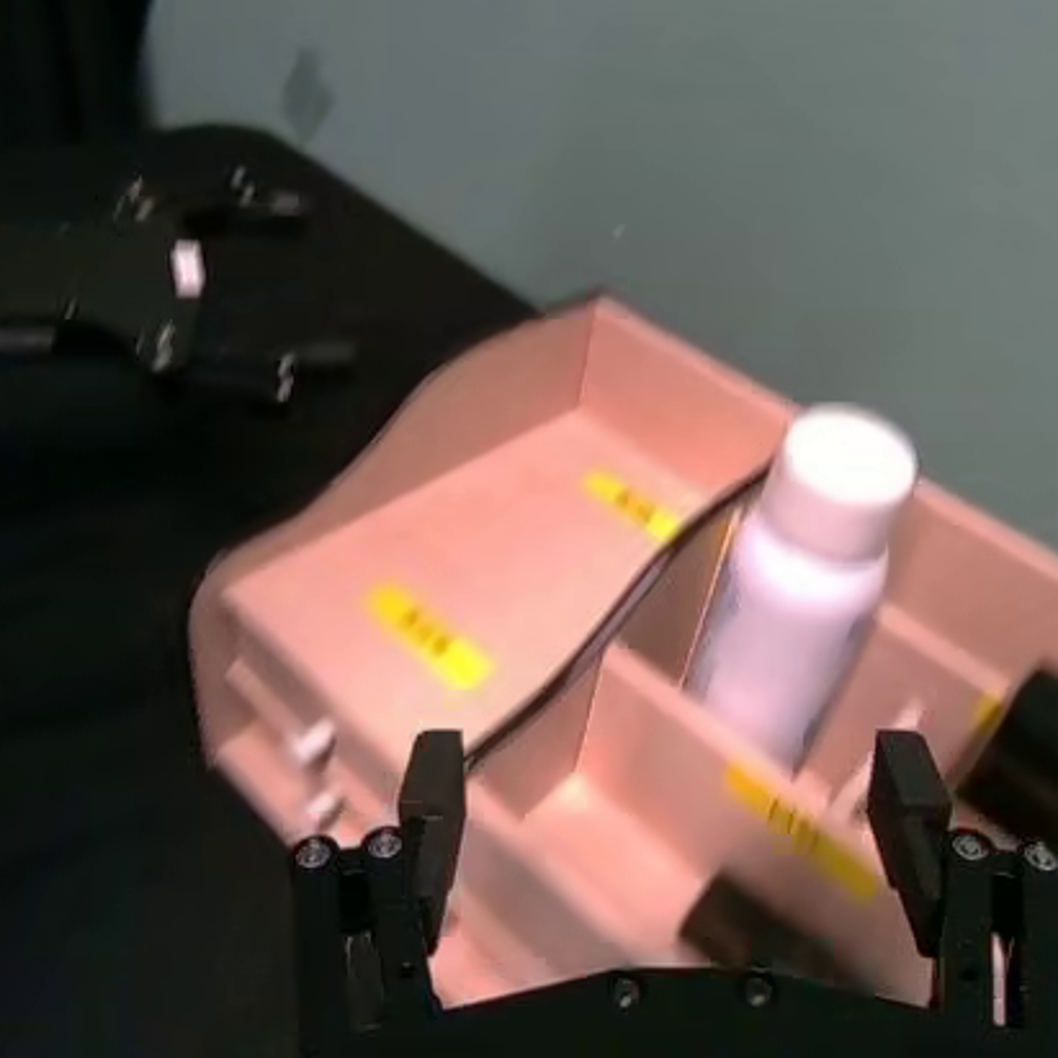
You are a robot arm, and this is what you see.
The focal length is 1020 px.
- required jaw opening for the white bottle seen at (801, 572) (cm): 4.1
